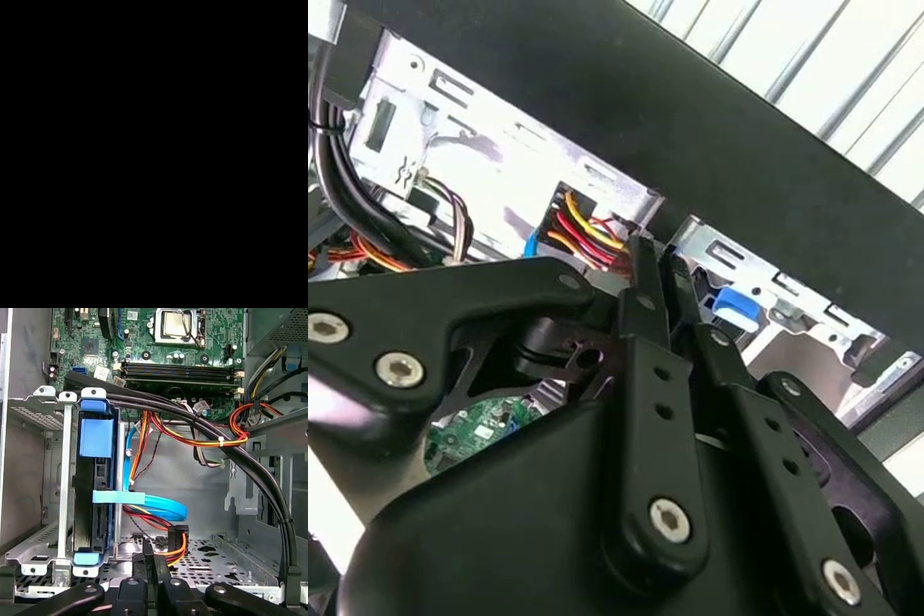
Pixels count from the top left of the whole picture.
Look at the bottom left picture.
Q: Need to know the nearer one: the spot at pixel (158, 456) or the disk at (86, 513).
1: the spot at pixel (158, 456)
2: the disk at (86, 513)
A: 2
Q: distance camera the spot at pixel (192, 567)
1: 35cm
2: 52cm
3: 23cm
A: 3
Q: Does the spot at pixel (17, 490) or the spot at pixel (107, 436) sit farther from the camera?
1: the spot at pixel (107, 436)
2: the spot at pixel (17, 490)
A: 2
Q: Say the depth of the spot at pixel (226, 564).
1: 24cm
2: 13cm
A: 1
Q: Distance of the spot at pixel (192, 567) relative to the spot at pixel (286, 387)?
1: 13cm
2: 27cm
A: 2
